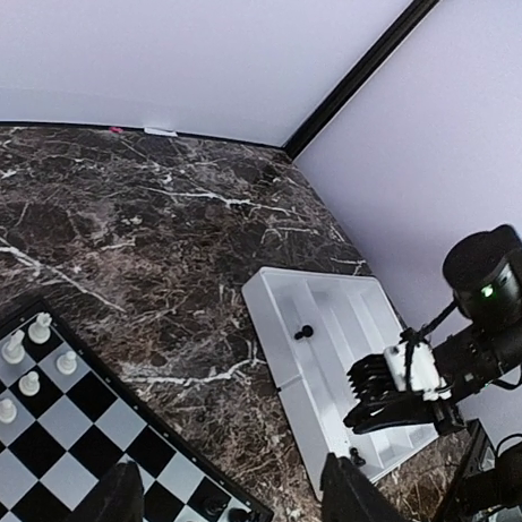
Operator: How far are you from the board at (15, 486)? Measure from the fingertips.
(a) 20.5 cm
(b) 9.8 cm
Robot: a
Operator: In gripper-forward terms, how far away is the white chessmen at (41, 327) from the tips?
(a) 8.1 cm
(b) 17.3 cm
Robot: b
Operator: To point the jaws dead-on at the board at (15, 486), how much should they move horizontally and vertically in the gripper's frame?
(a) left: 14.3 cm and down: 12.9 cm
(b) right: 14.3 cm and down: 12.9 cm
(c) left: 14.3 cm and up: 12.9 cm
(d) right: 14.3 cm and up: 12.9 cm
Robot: a
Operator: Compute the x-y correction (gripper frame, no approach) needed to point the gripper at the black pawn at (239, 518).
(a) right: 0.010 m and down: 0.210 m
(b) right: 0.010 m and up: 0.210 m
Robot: a
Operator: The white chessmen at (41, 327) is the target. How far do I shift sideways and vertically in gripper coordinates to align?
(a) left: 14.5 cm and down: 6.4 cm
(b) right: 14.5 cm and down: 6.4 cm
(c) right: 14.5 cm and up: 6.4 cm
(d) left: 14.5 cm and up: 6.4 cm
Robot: a
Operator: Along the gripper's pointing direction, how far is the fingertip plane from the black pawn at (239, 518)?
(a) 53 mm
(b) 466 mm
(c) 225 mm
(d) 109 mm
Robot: d
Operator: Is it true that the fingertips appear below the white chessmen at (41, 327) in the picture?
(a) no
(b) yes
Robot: b
